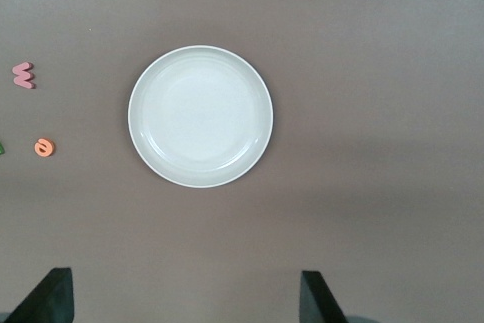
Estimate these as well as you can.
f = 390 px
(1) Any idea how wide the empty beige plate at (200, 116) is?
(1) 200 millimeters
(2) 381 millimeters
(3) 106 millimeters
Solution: (1)
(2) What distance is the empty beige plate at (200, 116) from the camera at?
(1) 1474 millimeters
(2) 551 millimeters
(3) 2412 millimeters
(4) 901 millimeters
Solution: (2)
